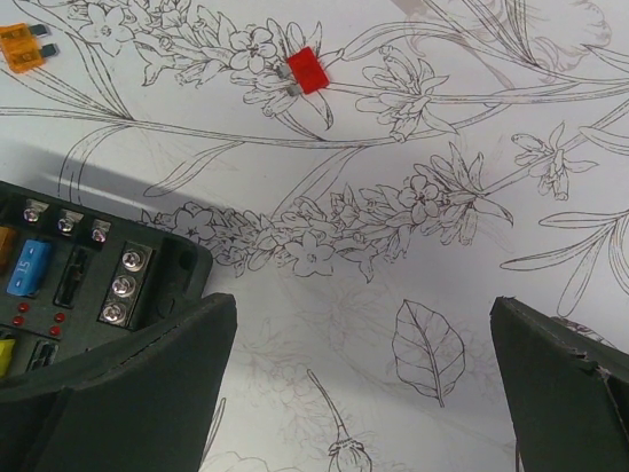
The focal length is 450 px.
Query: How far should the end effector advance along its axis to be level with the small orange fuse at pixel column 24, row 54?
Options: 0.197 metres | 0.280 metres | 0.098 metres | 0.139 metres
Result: 0.098 metres
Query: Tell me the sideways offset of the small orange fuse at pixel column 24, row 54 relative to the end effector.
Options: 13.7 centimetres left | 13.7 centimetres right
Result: 13.7 centimetres left
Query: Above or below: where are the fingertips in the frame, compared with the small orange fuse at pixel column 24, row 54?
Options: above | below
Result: below
